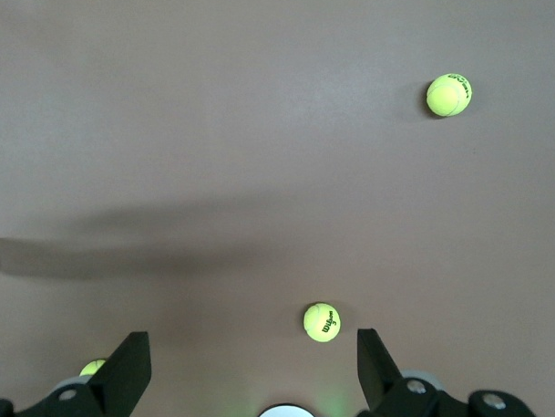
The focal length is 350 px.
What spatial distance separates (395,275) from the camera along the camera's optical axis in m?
0.659

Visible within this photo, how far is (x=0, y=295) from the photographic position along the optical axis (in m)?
0.697

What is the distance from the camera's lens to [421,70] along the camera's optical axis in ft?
1.923

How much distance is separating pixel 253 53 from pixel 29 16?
385mm

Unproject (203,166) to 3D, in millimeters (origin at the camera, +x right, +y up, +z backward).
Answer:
(-132, 75, -632)

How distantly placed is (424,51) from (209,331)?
641 mm

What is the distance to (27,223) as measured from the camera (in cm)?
66.5

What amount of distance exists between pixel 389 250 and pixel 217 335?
372 mm

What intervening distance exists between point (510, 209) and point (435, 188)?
143mm

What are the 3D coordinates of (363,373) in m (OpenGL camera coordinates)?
(0.034, -0.065, -0.139)

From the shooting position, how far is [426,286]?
0.662m

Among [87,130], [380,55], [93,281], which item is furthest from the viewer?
[93,281]

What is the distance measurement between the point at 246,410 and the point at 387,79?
0.697 meters

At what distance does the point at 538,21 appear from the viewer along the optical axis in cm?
56.4

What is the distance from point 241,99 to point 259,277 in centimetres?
32.6

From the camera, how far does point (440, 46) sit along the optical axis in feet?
1.894

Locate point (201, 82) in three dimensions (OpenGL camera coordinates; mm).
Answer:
(-130, 216, -603)

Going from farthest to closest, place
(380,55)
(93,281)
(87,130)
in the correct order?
(93,281)
(87,130)
(380,55)

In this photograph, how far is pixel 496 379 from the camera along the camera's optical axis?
69.4cm

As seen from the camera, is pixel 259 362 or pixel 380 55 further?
pixel 259 362

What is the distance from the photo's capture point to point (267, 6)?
575 millimetres

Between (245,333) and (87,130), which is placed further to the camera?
(245,333)
